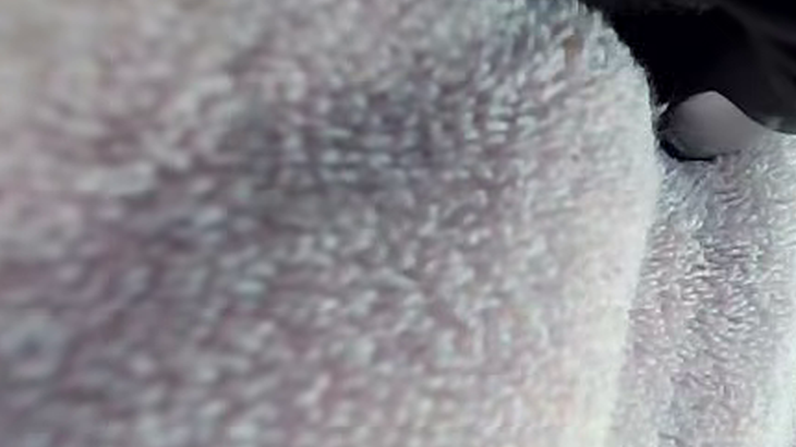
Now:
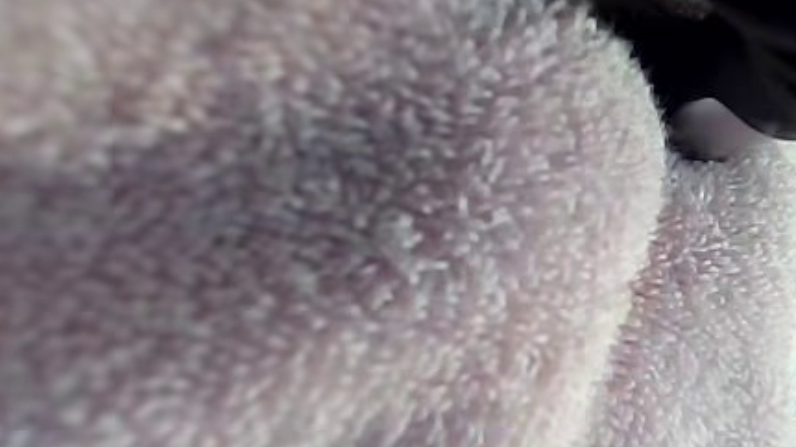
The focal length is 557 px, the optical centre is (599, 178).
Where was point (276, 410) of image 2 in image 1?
out of view
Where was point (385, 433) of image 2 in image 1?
out of view
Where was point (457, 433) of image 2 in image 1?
out of view
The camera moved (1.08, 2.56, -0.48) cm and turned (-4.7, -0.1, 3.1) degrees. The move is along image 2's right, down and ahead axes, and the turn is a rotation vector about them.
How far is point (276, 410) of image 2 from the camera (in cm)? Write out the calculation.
Match in image 1: out of view, so can't triangulate
Estimated depth: about 7.3 cm
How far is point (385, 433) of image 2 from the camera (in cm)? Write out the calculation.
Match in image 1: out of view, so can't triangulate
Estimated depth: about 8.2 cm
